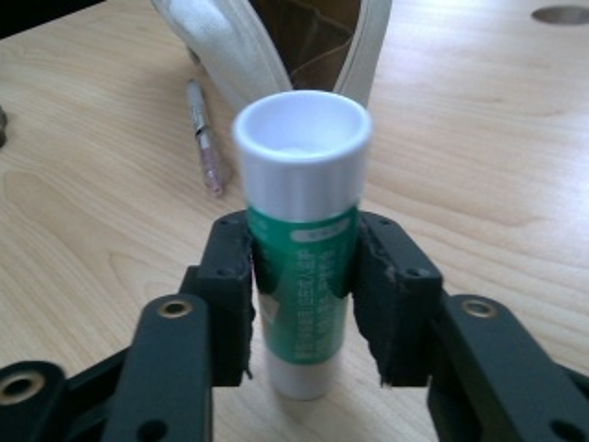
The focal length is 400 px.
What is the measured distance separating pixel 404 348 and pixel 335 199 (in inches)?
1.24

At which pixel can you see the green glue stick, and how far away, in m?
[302, 267], 0.084 m

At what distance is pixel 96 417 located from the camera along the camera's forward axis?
0.196ft

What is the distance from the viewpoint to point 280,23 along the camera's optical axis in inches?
10.59

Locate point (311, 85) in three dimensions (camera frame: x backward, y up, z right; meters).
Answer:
(-0.188, 0.063, 0.008)

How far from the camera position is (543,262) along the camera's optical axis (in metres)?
0.17

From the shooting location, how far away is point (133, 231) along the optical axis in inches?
7.89

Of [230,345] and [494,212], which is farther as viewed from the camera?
[494,212]

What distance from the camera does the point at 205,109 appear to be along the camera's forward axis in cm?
27.5

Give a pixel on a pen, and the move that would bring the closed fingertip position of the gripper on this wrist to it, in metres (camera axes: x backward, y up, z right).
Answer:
[205, 133], offset (-0.130, 0.062, -0.057)

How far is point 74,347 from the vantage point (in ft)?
0.51

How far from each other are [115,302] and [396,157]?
16.1cm

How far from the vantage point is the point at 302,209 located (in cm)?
7.6

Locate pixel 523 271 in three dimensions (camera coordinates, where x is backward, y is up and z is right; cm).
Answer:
(-16.4, -2.0, 9.1)

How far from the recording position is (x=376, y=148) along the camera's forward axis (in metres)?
0.23

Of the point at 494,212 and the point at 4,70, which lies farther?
the point at 4,70

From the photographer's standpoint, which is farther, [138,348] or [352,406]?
[352,406]

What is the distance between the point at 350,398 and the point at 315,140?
0.297ft

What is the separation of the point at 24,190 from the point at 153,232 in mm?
105
